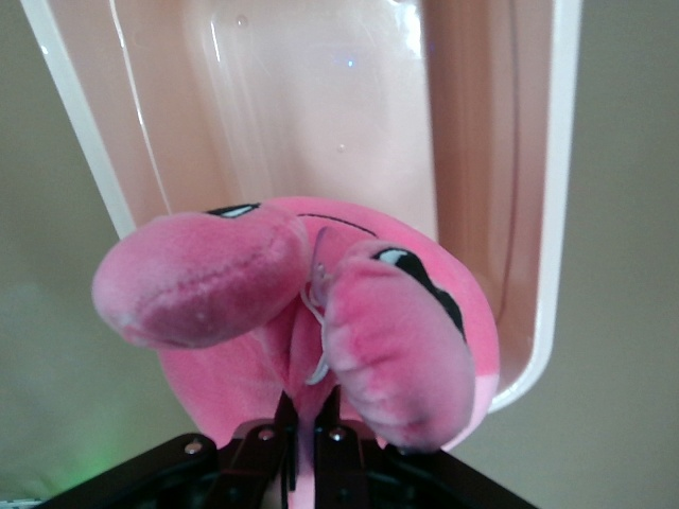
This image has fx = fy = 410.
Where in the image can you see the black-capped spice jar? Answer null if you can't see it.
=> null
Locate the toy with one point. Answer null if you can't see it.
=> (244, 371)
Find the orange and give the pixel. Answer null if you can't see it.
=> null
